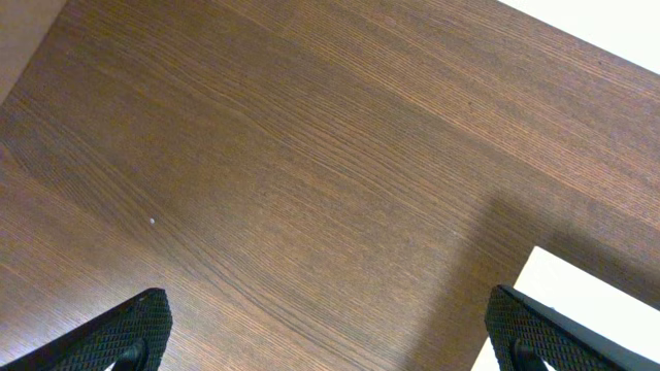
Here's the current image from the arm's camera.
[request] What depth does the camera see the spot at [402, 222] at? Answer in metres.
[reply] Looks like 0.347 m.
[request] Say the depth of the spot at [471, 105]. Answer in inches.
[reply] That's 14.0 in.
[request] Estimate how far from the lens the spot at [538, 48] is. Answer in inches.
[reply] Close to 14.1 in.
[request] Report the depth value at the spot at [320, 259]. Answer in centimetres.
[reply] Roughly 34.8 cm from the viewpoint.
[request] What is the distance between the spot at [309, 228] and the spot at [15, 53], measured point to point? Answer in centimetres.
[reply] 39.6 cm or so.
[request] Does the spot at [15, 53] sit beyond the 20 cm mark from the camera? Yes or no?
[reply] yes
